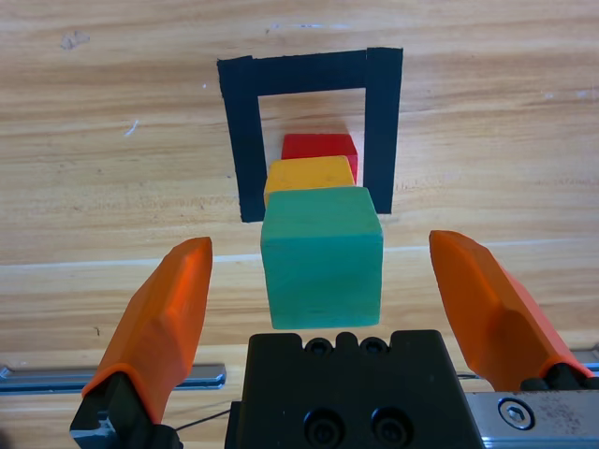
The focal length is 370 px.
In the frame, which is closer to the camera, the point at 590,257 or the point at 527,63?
the point at 527,63

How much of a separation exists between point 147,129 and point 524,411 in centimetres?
22.6

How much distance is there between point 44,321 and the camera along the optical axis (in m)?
0.303

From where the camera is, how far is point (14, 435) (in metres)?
0.384

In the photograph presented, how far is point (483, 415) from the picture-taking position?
0.225ft

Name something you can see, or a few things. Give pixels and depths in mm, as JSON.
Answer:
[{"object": "green cube", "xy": [322, 256], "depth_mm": 119}, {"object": "yellow cube", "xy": [309, 174], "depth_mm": 170}]

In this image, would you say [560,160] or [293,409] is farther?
[560,160]

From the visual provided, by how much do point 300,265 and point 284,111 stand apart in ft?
0.415

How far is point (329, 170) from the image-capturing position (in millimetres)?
172

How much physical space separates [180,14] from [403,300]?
9.56 inches

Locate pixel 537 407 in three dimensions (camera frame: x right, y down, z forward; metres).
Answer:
(0.046, 0.035, 0.070)

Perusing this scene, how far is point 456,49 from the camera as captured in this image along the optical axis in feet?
0.654

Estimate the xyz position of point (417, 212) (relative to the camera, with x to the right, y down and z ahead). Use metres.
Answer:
(0.081, -0.010, 0.250)

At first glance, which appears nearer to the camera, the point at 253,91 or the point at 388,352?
the point at 388,352

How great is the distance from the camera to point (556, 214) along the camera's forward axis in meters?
0.250

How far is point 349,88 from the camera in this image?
0.690ft

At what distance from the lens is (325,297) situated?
0.415 feet

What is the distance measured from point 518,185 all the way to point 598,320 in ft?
0.510
